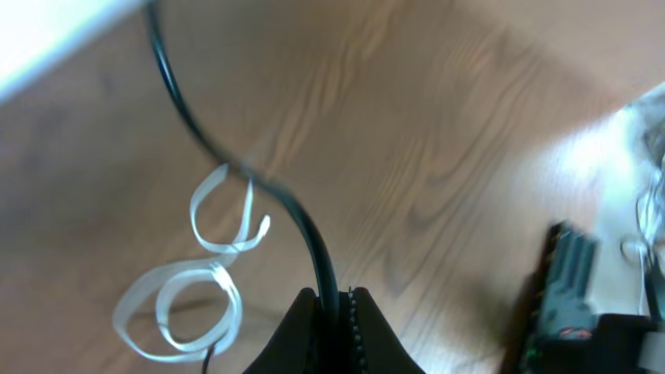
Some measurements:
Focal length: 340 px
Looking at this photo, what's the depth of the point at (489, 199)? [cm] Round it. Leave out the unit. 51
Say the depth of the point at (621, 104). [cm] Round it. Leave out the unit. 65
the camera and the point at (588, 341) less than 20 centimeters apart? No.
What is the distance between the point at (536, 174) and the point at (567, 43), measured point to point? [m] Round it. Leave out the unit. 0.29
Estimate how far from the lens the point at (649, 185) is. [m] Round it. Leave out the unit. 1.62
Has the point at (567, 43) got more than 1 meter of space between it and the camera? No.
